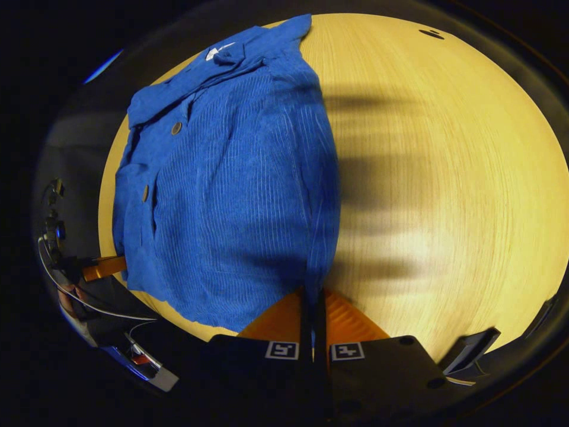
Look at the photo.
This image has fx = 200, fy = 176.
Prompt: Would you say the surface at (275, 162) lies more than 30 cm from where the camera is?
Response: No.

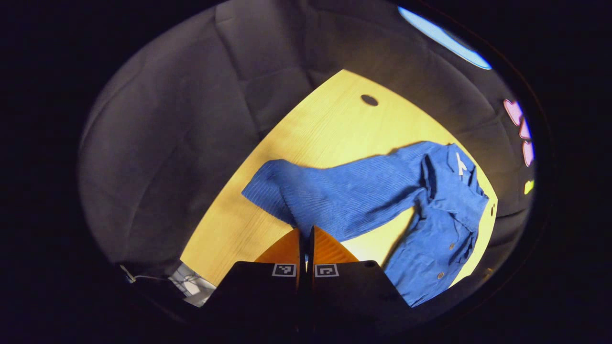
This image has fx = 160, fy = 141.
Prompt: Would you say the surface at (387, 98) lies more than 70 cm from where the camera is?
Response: No.

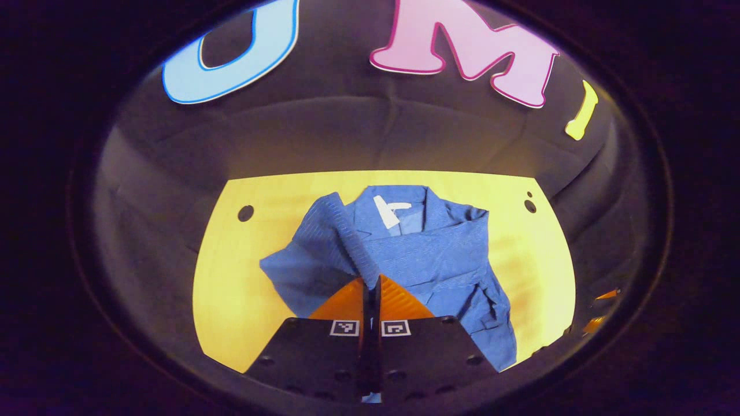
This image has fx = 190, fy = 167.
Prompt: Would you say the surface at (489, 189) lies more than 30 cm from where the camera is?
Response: Yes.

